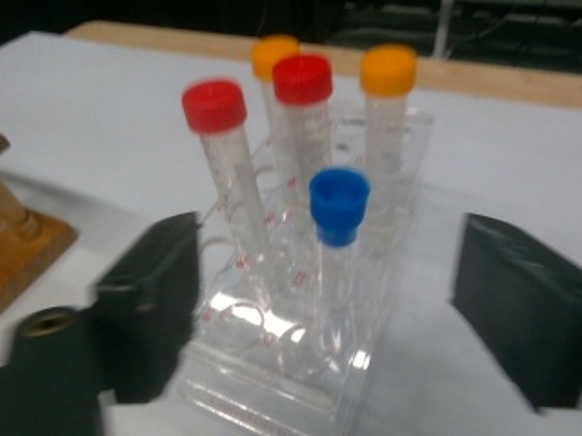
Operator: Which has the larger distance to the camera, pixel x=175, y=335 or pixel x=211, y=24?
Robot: pixel x=211, y=24
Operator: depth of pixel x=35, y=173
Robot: 32.7 centimeters
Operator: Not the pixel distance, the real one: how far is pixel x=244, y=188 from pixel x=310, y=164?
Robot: 2.8 centimeters
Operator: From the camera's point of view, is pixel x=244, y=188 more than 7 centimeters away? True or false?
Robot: true
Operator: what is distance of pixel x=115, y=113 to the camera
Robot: 38.1 centimeters
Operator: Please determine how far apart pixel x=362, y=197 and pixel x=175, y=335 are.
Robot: 5.7 centimeters
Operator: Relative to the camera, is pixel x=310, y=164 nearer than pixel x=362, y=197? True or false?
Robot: false
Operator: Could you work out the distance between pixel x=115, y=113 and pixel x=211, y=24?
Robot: 123.9 centimeters
